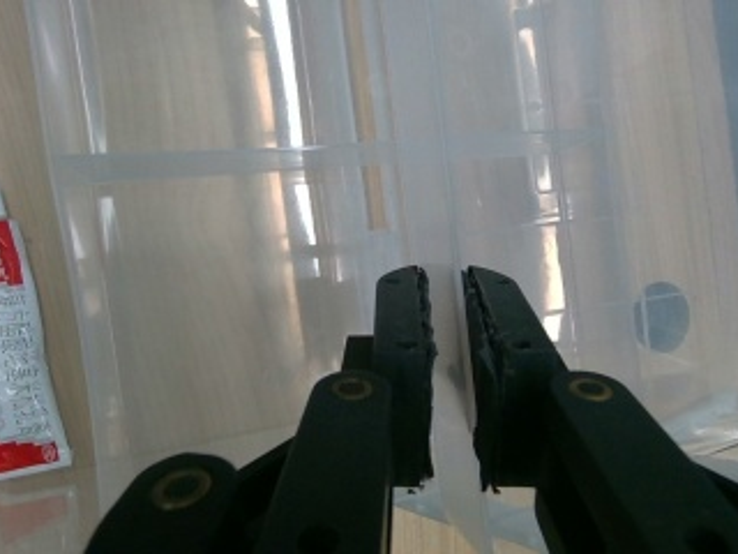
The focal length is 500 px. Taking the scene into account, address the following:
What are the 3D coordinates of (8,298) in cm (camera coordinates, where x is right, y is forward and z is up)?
(-16.1, 23.3, -1.0)

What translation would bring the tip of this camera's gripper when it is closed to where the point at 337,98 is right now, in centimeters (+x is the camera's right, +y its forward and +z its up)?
(-3.3, 16.7, 10.6)

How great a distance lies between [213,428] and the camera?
0.267 m

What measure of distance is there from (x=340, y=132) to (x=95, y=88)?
12.3 cm

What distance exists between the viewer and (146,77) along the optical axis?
0.863ft

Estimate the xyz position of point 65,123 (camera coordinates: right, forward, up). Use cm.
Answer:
(-14.8, 25.4, 7.5)

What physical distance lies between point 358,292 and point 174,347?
100 mm

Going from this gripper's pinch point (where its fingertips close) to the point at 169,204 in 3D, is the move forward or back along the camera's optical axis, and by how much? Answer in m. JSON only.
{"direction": "forward", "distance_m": 0.153}

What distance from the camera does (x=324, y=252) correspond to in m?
0.278

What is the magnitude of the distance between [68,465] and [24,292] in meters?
0.085

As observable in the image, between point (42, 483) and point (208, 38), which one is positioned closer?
point (42, 483)

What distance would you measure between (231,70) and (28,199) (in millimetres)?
118

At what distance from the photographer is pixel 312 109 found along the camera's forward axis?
28.0 cm

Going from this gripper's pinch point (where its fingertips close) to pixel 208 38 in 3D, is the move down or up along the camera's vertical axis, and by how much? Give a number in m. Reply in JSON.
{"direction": "up", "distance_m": 0.133}

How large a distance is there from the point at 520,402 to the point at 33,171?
26.4 centimetres

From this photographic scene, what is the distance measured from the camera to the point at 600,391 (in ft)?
0.231

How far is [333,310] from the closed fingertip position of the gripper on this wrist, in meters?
0.171

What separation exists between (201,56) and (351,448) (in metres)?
0.264

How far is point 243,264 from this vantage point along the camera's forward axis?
0.272m

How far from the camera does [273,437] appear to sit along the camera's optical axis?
0.897ft

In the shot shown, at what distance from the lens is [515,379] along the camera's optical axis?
0.247ft

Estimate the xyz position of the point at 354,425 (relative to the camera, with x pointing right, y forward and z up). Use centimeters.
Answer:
(-0.2, 6.5, -1.9)

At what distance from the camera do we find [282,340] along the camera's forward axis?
27.5cm
